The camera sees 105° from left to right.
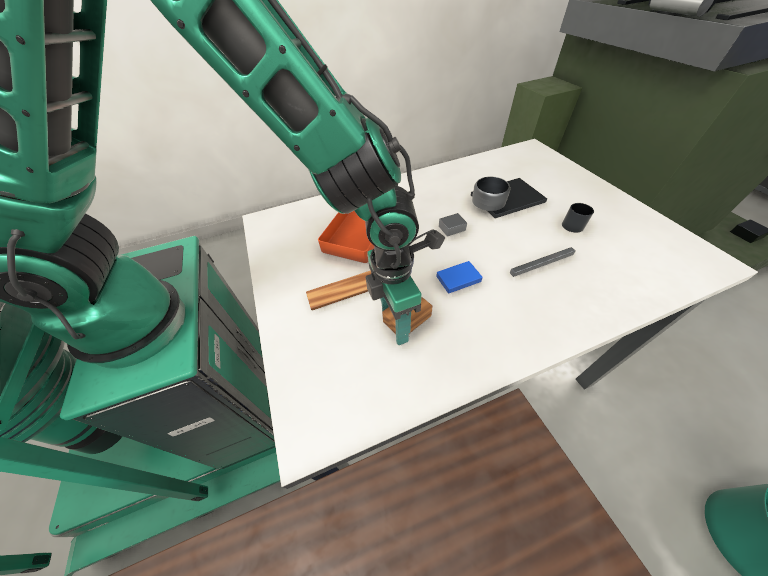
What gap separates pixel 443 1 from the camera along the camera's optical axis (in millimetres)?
1546

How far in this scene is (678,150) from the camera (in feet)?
3.137

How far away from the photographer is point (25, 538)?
3.283 ft

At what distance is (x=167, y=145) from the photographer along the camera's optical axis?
154.6 cm

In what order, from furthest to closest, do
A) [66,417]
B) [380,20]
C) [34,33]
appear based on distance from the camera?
[380,20] → [66,417] → [34,33]

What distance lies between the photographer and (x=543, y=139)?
1.288 m

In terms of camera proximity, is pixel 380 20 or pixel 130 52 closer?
pixel 130 52

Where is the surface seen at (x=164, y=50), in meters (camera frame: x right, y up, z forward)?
(-0.964, 1.043, 1.299)

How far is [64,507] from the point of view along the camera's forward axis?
0.862 meters

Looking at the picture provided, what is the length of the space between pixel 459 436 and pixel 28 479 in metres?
1.664

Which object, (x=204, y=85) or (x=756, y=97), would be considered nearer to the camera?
(x=756, y=97)

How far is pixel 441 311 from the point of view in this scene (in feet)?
2.149

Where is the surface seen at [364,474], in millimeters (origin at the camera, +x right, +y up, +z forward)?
(-30, -284, 450)

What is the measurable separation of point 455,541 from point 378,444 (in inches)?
6.50

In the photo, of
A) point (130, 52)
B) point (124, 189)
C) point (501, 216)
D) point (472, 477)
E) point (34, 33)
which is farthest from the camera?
point (124, 189)

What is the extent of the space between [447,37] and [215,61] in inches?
76.43

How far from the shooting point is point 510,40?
1810mm

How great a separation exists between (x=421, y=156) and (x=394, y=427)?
205.4 cm

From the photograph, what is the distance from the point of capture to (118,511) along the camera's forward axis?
86.2cm

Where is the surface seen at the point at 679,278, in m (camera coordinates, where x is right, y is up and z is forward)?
(0.678, 0.022, 0.678)

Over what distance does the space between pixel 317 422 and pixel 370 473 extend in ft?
0.419

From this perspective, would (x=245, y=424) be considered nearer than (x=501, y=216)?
Yes

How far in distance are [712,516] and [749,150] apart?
49.32 inches
